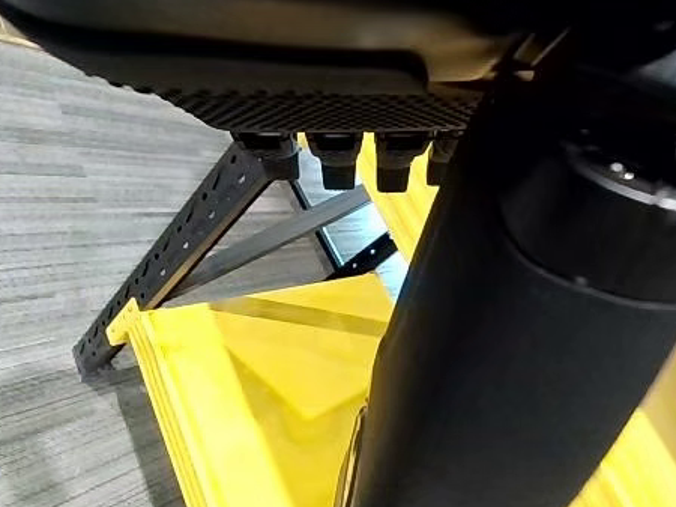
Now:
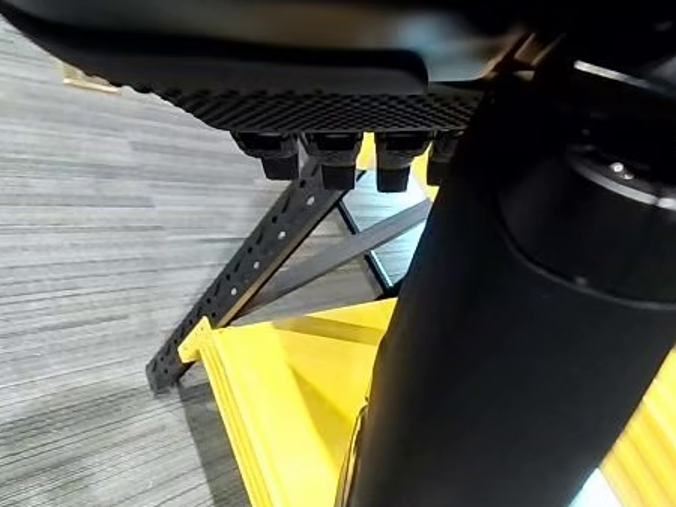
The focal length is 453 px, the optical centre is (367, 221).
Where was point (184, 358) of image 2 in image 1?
[112, 341]
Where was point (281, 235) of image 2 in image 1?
[211, 214]
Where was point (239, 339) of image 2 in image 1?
[171, 321]
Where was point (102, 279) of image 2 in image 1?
[25, 254]
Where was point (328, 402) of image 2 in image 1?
[267, 387]
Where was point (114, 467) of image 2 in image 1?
[37, 454]
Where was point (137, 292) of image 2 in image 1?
[65, 269]
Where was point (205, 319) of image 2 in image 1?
[133, 300]
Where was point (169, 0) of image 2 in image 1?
on the gripper
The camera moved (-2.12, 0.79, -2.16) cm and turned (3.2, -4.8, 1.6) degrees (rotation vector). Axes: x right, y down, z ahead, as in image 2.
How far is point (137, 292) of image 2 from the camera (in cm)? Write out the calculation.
Match in image 1: (65, 269)
Lens distortion: small
Without the rotation = (65, 269) rotated by (-3.2, 4.8, -1.6) degrees = (117, 299)
Parallax in x = 117 − 137 = -20 px
Pixels from centre = 117 − 367 = -250 px
Depth = (focal length × move right − pixels from centre × move ahead) / parallax = (453 × (-2.12) − (-250) × (-2.16)) / (-20) = (-960.36 − 540) / (-20) = -1500.36 / (-20) = 75.0 cm
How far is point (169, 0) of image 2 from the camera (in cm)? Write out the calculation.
Match in image 1: it moves with the camera, so can't triangulate
Depth by eye ≈ 5.0 cm
